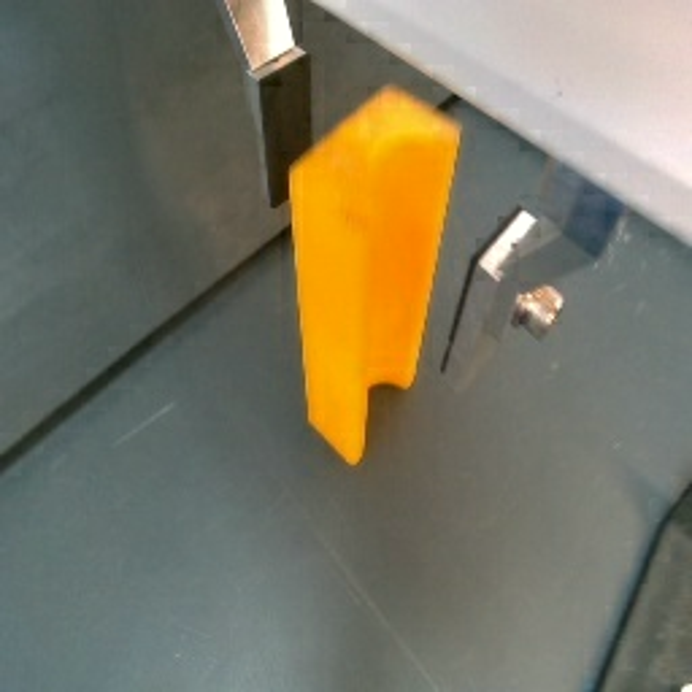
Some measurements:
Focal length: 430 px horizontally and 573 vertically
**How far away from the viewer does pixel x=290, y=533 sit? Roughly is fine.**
Relative to the camera, pixel x=290, y=533 sits at a depth of 17 centimeters.

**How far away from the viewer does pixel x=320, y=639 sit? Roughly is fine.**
Relative to the camera, pixel x=320, y=639 sits at a depth of 16 centimeters.

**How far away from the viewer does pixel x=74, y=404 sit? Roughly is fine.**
Relative to the camera, pixel x=74, y=404 sits at a depth of 20 centimeters.

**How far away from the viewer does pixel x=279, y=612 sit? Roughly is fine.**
Relative to the camera, pixel x=279, y=612 sits at a depth of 16 centimeters.

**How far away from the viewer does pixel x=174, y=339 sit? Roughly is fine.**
Relative to the camera, pixel x=174, y=339 sits at a depth of 22 centimeters.

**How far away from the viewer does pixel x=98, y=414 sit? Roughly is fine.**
Relative to the camera, pixel x=98, y=414 sits at a depth of 20 centimeters.

